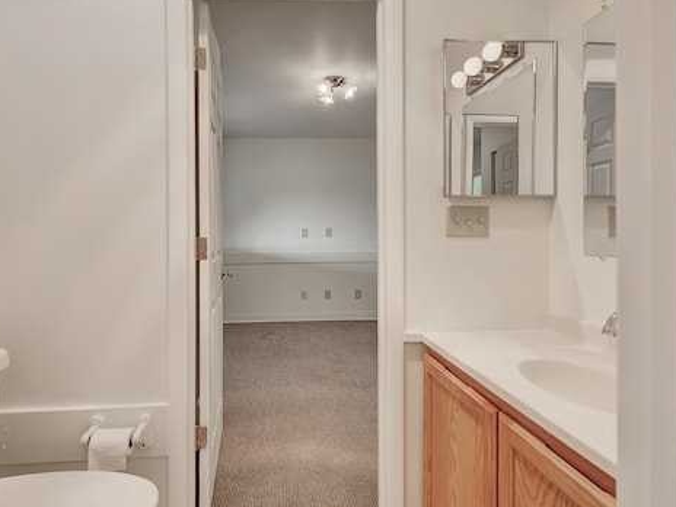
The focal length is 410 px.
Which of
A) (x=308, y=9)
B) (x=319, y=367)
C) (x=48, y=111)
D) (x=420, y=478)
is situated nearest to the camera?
(x=48, y=111)

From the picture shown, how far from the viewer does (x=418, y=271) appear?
5.21 ft

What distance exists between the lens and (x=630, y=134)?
45cm

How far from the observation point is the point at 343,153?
17.1 ft

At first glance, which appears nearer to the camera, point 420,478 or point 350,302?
point 420,478

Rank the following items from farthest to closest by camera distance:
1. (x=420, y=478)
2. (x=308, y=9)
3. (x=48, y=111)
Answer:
(x=308, y=9) → (x=420, y=478) → (x=48, y=111)

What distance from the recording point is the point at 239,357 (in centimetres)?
371

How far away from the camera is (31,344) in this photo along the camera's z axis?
1.37m

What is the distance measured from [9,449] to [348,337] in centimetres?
337

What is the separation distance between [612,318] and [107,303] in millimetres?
1643

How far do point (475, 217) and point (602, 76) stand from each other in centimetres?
59

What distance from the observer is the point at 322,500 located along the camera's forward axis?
1.82m

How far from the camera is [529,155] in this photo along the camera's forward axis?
162 cm

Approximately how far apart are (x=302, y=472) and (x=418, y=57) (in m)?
1.89

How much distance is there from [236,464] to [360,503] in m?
0.63

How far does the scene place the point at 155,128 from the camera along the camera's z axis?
54.9 inches

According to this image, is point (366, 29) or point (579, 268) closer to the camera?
point (579, 268)

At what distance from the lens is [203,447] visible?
1.59 m

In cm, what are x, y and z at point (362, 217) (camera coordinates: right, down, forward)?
(29, -47, 534)

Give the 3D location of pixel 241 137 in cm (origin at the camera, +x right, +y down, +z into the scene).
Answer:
(-121, -144, 494)

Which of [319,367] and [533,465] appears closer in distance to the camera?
[533,465]

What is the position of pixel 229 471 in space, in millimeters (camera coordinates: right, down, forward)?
(-528, 1038, 1979)

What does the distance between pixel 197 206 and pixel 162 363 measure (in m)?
0.60
